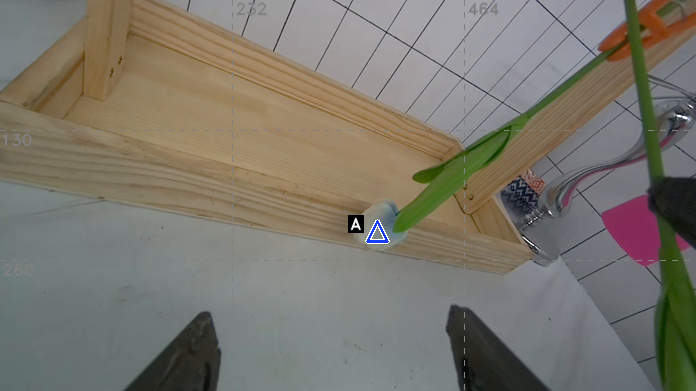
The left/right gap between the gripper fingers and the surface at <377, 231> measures 4.4 cm to the right.
